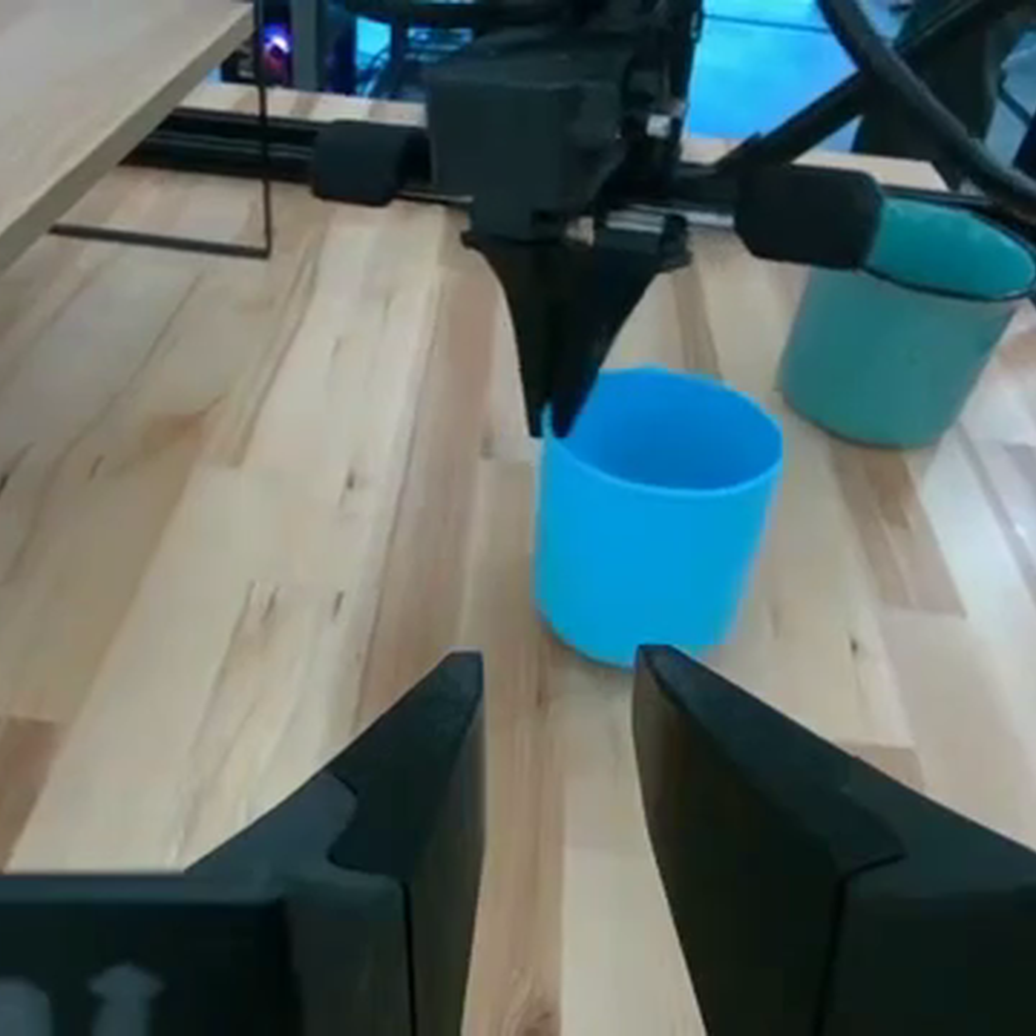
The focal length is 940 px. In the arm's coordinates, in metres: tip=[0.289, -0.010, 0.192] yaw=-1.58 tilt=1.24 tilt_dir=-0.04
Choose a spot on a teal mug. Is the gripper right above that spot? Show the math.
Teal mug: pixel (905, 317)
Where the gripper would land: below the image
Offset right in the image: about 0.203 m
Offset up in the image: about 0.331 m
Image right, in the arm's axes = (cos(yaw), sin(yaw)) = (cos(-1.58), sin(-1.58)) = (-0.009, -1.000)
Image up, in the arm's axes = (-sin(yaw), cos(yaw)) = (1.000, -0.009)
Move = offset right * image right + offset up * image up = 0.203 * (-0.009, -1.000) + 0.331 * (1.000, -0.009) = (0.329, -0.206) m
Target = tip + move = (0.289, -0.010) + (0.329, -0.206) = (0.618, -0.216) m
Length of the move = sqrt(0.329^2 + (-0.206)^2) = 0.388 m
Lined up (within 0.02 m)? 0.388 >= 0.02, so no
